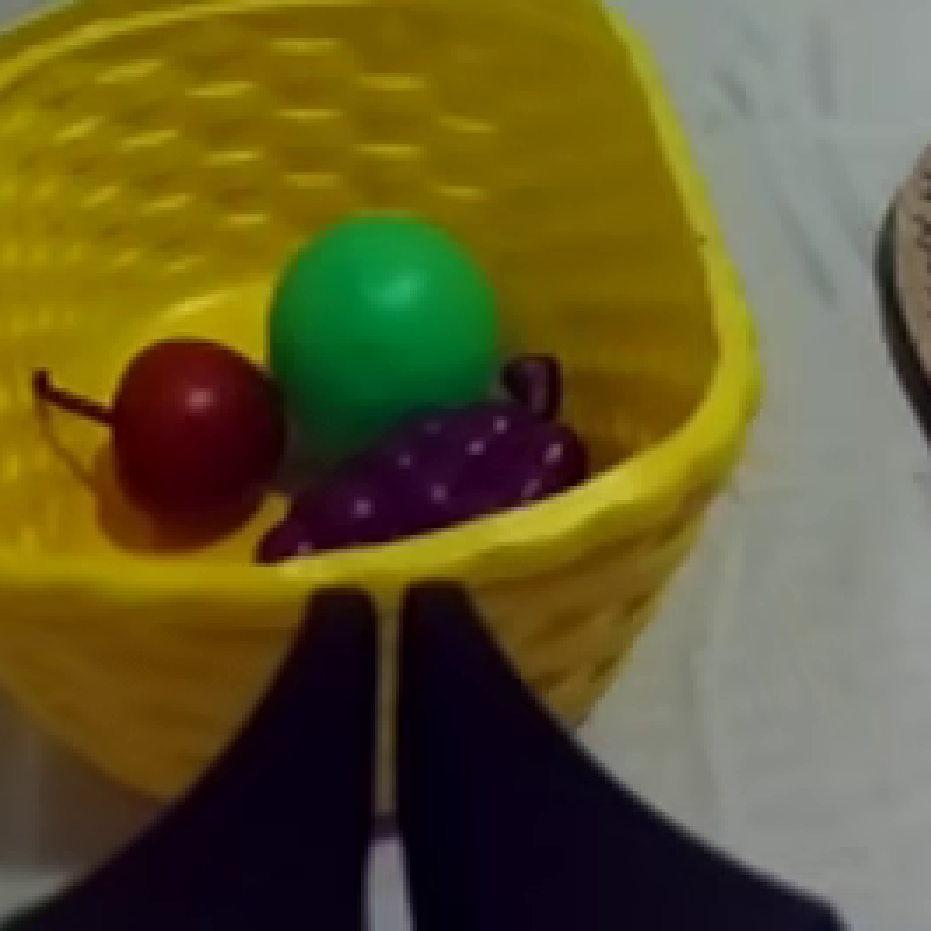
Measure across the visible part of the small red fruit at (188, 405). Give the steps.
Physical span ≈ 4.8 cm
Edges: (116, 467), (247, 357)
Span in pixels = √((247 - 116)² + (467 - 357)²) = 171 px
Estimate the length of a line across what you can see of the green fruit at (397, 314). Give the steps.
Physical span ≈ 6.4 cm
Edges: (272, 368), (484, 277)
Span in pixels = √((484 - 272)² + (368 - 277)²) = 231 px
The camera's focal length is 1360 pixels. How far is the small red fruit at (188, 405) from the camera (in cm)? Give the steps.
Distance = focal length · physical span / span in pixels = 1360 · 4.8 / 171 = 38.2 cm
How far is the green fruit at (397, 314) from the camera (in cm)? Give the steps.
Distance = focal length · physical span / span in pixels = 1360 · 6.4 / 231 = 37.7 cm
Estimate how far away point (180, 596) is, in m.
0.224
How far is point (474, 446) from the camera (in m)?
0.325
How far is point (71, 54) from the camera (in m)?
0.391
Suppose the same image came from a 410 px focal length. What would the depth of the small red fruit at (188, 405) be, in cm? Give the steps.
Distance = focal length · physical span / span in pixels = 410 · 4.8 / 171 = 11.5 cm
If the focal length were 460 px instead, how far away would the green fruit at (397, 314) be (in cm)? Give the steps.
Distance = focal length · physical span / span in pixels = 460 · 6.4 / 231 = 12.7 cm
